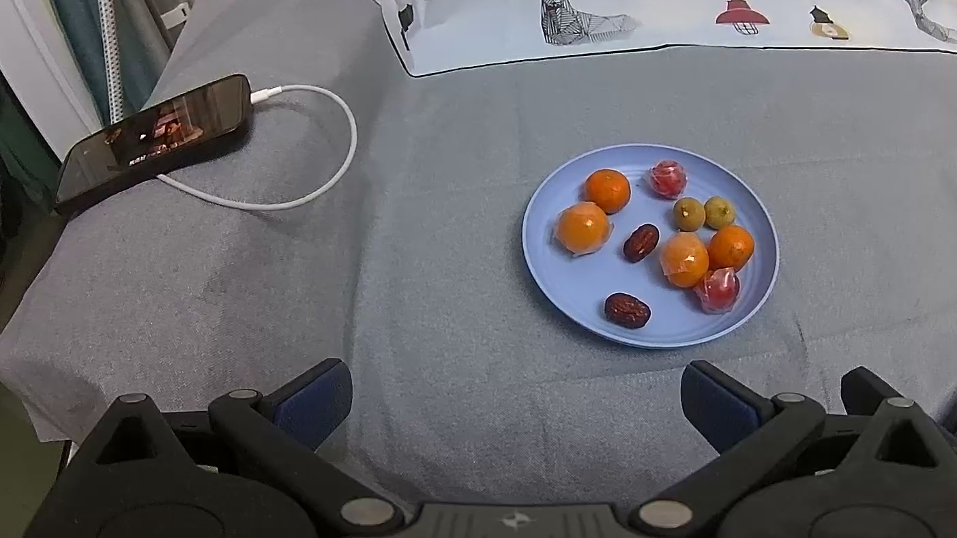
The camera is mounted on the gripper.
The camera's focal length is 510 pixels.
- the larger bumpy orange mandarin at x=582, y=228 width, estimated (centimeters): 4
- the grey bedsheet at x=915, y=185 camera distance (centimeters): 40
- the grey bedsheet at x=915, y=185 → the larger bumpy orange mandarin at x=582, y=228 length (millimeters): 359
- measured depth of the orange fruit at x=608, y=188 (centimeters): 40
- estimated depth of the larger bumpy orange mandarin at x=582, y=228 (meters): 0.37
